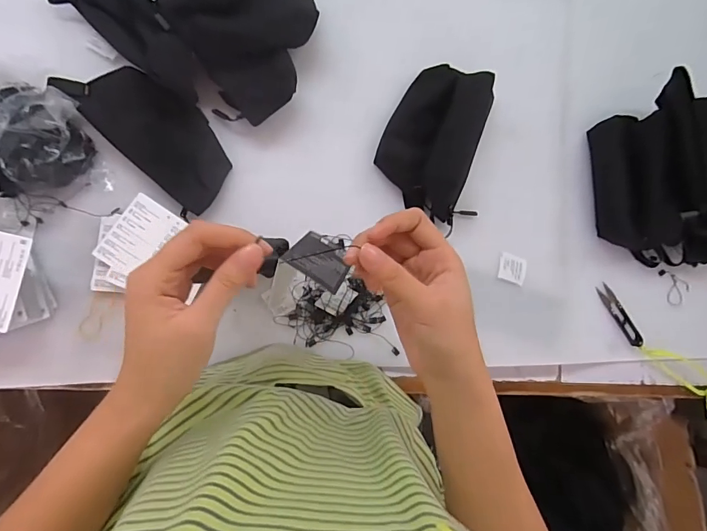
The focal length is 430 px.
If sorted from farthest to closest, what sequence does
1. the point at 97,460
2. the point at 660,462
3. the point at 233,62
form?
the point at 660,462 > the point at 233,62 > the point at 97,460

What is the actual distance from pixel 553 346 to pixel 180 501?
53.8 cm

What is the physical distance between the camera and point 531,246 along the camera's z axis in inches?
24.37

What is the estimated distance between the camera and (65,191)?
0.52 metres

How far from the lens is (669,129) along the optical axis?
590 millimetres

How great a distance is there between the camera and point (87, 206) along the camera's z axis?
522 mm

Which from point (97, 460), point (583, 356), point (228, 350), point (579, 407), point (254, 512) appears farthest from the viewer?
point (579, 407)

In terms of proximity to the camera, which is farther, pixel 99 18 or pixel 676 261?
pixel 676 261

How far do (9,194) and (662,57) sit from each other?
35.46 inches

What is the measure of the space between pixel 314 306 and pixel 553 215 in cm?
37.1

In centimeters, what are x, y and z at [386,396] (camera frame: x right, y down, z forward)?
(3.7, 14.6, 49.1)

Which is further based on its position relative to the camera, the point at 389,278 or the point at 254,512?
the point at 389,278

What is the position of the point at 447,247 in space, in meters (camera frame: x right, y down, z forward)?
(0.066, -0.013, 0.303)

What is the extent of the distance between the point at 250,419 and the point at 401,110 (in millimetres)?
436

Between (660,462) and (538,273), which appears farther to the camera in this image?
(660,462)

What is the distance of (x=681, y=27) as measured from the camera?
0.64 metres

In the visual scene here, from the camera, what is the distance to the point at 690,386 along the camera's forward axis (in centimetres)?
66.1

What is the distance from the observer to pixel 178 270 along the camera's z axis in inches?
10.02

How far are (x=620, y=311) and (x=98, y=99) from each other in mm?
753

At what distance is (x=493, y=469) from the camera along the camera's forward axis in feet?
1.00

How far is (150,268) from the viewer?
0.24 m

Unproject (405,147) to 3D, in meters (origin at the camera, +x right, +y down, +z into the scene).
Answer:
(0.069, -0.155, 0.566)

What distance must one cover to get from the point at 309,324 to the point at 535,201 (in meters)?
0.37
